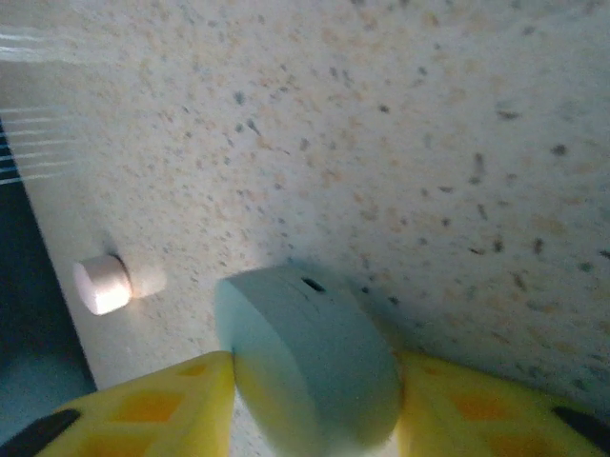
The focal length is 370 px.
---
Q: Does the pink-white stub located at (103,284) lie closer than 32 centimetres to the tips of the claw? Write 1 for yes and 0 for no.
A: 1
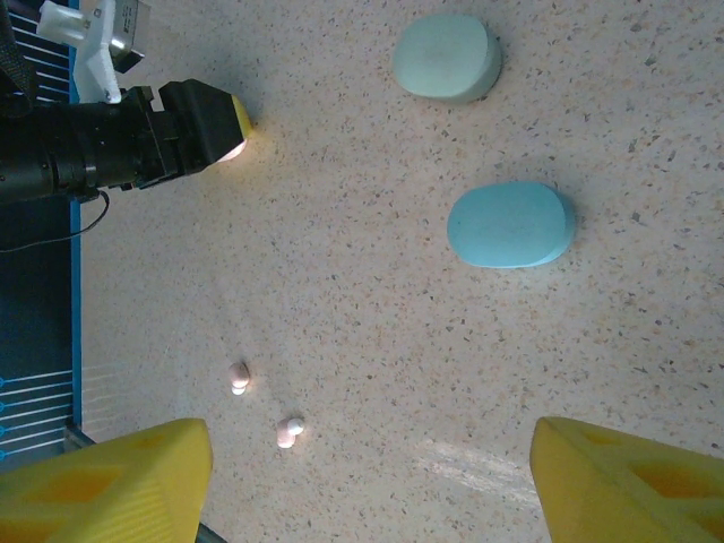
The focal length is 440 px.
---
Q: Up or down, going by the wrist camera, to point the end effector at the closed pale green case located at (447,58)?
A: up
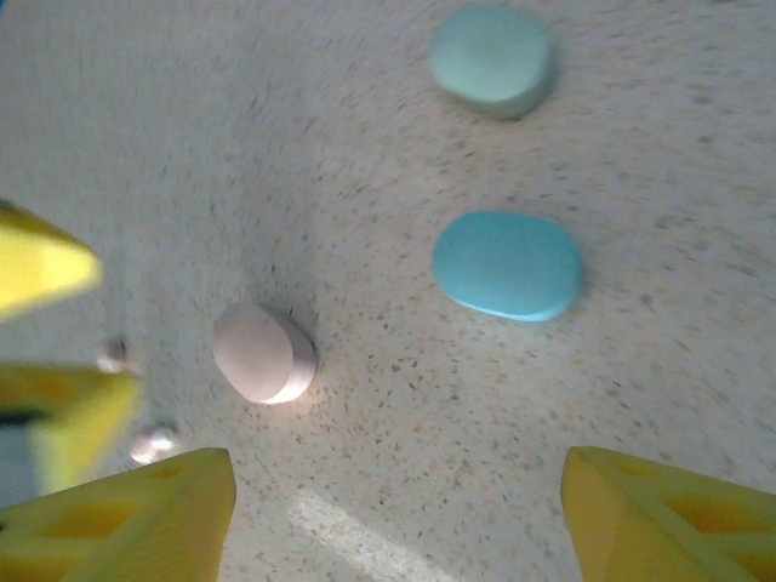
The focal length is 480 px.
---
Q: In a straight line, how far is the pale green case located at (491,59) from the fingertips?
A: 18.4 centimetres
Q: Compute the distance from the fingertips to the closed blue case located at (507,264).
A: 11.1 centimetres
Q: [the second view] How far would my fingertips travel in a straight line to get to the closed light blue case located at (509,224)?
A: 14.5 centimetres
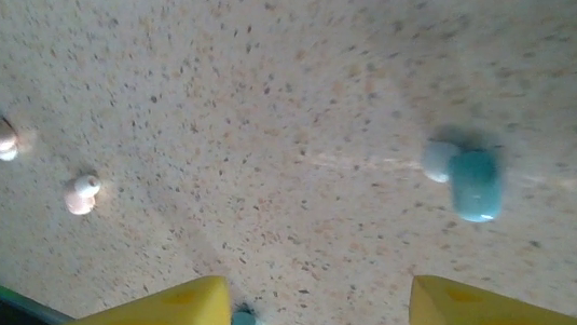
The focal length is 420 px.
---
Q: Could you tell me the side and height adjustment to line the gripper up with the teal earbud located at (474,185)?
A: right by 4.4 centimetres; up by 0.7 centimetres
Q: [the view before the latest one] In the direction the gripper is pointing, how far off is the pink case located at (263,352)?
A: 12.8 centimetres
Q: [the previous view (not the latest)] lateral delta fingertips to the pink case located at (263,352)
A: left by 6.4 centimetres
